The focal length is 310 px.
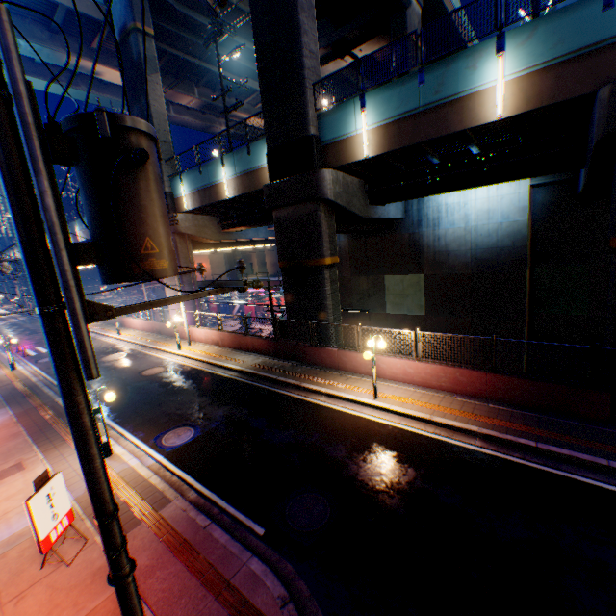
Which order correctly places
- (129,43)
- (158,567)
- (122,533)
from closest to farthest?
1. (122,533)
2. (158,567)
3. (129,43)

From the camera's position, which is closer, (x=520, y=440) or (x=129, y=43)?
(x=520, y=440)

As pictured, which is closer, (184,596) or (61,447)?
(184,596)

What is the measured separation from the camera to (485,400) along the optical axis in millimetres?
10469

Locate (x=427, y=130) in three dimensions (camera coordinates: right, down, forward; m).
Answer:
(4.65, -6.90, 11.96)

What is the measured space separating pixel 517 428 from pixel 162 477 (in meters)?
10.3

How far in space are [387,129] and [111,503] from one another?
14.6 m

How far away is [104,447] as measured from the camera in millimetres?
9523

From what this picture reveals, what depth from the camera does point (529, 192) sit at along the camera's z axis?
59.2 feet

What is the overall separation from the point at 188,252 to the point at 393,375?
18989 mm

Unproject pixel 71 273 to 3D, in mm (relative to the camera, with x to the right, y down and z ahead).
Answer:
(-2198, -318, 2865)

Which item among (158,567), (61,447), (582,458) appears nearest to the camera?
(158,567)

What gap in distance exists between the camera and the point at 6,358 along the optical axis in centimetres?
2278

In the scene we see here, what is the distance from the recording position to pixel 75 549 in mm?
6555

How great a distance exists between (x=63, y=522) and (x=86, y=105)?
8127mm

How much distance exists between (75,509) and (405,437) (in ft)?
29.5

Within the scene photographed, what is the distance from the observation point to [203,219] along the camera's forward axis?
984 inches

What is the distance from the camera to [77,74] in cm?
2977

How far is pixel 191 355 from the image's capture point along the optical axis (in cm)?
1884

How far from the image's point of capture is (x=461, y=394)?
36.1 ft

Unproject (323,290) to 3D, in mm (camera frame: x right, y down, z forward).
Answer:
(824, -924, 15984)

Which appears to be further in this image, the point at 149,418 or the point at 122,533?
the point at 149,418

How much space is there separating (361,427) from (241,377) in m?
7.20
